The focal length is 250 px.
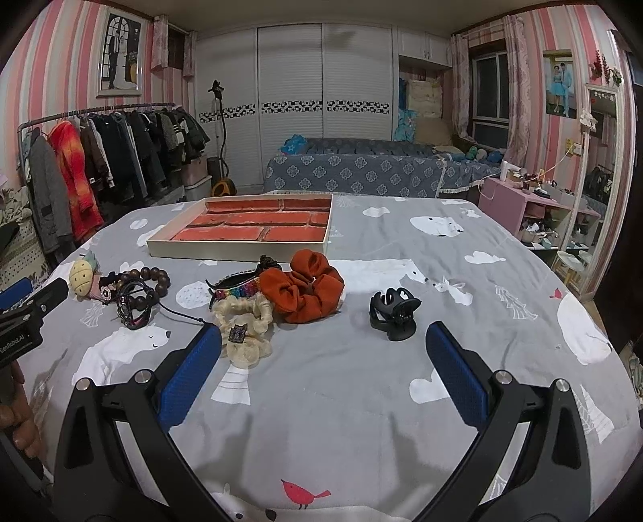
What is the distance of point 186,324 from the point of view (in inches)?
9.79

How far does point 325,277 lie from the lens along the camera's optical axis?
264mm

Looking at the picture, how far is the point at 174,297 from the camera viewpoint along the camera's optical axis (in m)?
0.291

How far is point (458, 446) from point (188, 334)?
0.279m

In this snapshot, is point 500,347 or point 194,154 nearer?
point 500,347

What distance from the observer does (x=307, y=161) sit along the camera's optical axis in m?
1.567

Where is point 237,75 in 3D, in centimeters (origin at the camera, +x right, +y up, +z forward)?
(-121.2, 259.8, 273.5)

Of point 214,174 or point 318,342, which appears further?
point 214,174

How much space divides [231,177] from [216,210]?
10.870ft

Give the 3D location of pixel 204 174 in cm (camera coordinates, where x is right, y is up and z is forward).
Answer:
(-154.8, 108.1, 290.3)

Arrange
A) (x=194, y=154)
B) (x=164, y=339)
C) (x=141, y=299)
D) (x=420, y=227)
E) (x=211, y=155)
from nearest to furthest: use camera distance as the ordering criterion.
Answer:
(x=164, y=339), (x=141, y=299), (x=420, y=227), (x=194, y=154), (x=211, y=155)

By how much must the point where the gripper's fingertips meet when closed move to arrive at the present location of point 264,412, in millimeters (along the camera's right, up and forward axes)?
(-46, -87, 34)

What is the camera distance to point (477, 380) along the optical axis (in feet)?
0.197

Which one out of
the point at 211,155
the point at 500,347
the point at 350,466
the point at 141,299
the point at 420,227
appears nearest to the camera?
the point at 350,466

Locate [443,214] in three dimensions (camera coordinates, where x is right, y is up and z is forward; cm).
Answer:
(27.5, 9.3, 50.8)

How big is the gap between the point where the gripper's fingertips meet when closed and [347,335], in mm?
120

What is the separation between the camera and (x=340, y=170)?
1.603 metres

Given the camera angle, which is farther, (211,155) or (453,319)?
(211,155)

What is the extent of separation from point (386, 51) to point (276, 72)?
161.7 cm

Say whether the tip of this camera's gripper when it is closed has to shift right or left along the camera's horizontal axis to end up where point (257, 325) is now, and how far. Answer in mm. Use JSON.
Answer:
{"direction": "left", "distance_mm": 60}

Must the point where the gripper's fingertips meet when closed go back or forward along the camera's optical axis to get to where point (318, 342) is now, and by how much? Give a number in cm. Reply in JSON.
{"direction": "forward", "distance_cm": 10.3}

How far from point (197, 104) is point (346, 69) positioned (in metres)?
2.250

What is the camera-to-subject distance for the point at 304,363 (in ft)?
0.686

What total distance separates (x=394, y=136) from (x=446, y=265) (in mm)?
3520

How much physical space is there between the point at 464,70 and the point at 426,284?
12.018 ft

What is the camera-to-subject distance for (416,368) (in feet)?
0.641

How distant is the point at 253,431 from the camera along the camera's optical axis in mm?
148
